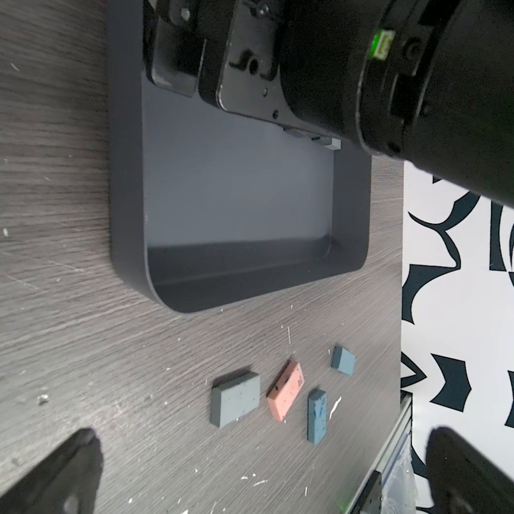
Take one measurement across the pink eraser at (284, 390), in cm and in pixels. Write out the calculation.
Actual size ≈ 4.9 cm
Opposite edges: (272, 413), (299, 363)
Size in the image = sqrt((299 - 272)^2 + (413 - 363)^2) = 57 px
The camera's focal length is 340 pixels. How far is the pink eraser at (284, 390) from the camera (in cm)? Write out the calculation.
Distance from the camera = focal length * actual size / size in the image = 340 * 4.9 / 57 = 29.2 cm
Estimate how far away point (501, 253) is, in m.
0.592
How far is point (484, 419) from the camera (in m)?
0.647
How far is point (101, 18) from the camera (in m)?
0.164
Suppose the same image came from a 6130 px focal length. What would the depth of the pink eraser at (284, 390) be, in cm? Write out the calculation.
Distance from the camera = focal length * actual size / size in the image = 6130 * 4.9 / 57 = 527.0 cm
